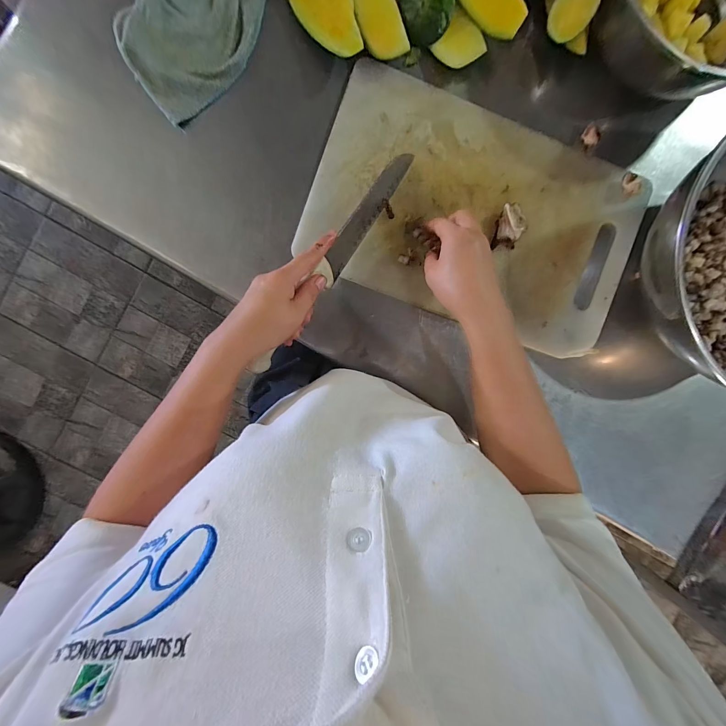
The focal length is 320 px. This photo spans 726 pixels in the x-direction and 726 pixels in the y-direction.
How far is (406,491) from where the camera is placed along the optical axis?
0.187 meters

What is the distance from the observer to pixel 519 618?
0.512 ft

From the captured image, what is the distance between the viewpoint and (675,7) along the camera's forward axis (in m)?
0.370

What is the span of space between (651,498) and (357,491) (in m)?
0.498

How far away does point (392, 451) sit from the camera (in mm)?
214

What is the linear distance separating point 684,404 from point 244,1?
2.362 feet

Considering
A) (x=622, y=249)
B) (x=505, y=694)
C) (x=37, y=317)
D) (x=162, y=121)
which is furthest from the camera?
(x=37, y=317)

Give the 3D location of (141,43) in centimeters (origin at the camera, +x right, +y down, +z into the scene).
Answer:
(-23.8, -34.4, 34.4)

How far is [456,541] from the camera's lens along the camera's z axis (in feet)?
0.554

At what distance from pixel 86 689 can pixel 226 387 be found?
0.196m

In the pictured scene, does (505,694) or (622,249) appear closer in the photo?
(505,694)

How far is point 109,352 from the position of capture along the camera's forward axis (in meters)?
1.165

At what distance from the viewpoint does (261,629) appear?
132 millimetres

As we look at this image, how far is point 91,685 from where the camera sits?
4.64 inches

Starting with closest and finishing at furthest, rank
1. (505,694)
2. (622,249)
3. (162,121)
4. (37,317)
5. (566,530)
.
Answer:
(505,694), (566,530), (162,121), (622,249), (37,317)

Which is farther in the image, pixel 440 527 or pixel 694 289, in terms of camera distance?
pixel 694 289

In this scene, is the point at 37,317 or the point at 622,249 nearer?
the point at 622,249

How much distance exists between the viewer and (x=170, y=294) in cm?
116.2

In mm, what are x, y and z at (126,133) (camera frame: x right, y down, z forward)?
(-268, -260, 361)

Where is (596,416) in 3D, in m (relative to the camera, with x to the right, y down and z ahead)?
(0.308, 0.071, 0.421)

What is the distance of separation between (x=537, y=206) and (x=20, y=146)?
600mm

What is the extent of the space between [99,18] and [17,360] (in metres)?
1.258

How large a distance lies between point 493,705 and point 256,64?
1.827 ft
